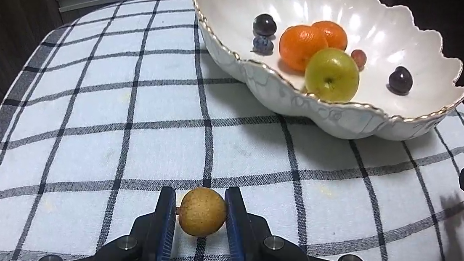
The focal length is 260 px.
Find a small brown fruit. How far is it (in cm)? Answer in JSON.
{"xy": [203, 208], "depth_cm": 10.8}
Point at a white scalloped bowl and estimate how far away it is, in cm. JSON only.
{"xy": [386, 33], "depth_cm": 25.3}
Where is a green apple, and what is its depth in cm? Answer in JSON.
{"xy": [332, 73], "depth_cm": 17.5}
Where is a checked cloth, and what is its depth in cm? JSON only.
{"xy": [122, 107], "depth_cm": 21.7}
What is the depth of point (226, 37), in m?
0.245
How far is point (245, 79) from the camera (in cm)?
16.9
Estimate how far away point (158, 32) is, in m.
0.299
